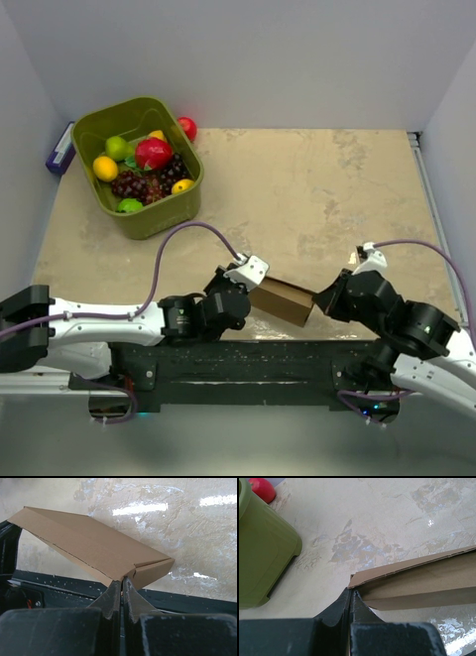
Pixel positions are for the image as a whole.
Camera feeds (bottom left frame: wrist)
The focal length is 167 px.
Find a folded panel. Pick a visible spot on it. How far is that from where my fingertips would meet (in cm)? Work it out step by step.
Where the fingertips would meet: at (122, 581), depth: about 14.9 cm
Folded panel: at (95, 544), depth: about 19.0 cm
Forward = object depth - fingertip depth = 19.0 - 14.9 = 4.1 cm
Right of the fingertips: about -3.1 cm
Down from the fingertips: about -3.7 cm
Straight-line distance = sqrt(forward^2 + right^2 + down^2) = sqrt(4.1^2 + (-3.1)^2 + (-3.7)^2) = 6.3 cm
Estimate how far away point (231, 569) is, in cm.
22.3
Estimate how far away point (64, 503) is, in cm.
38.0
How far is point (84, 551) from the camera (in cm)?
18.1
